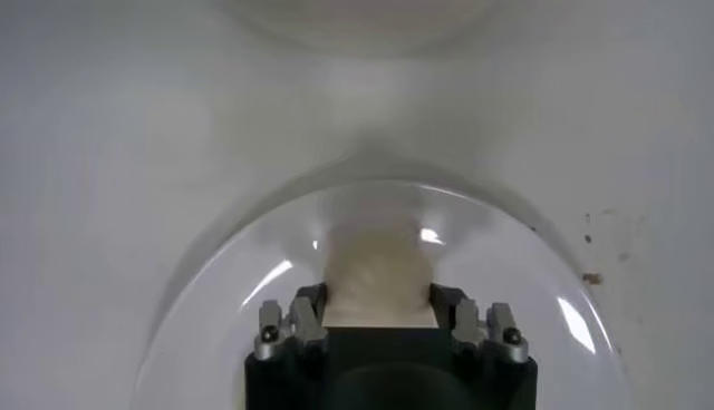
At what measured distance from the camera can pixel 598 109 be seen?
285mm

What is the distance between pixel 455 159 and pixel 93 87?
272mm

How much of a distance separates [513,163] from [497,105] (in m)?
0.047

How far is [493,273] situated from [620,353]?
0.385ft

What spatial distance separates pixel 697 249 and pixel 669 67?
0.479 ft

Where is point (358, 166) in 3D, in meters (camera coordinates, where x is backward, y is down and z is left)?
(-0.268, -0.029, 0.002)

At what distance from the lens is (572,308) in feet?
0.834

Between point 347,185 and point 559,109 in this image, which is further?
point 559,109

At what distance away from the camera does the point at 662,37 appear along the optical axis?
295 mm

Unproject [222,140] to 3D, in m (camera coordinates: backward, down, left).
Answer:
(-0.265, -0.048, 0.101)

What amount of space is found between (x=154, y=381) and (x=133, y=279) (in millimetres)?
70

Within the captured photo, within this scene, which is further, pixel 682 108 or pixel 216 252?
pixel 682 108

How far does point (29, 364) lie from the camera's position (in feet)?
0.796

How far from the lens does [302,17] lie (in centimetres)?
26.6

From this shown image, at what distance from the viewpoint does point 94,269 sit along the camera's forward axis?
0.251 m

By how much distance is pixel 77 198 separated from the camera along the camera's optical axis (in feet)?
0.837

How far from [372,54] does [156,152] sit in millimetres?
174

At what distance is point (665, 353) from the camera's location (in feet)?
0.886

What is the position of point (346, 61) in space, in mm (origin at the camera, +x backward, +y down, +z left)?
(-275, -109, 11)

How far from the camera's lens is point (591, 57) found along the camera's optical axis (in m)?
0.289
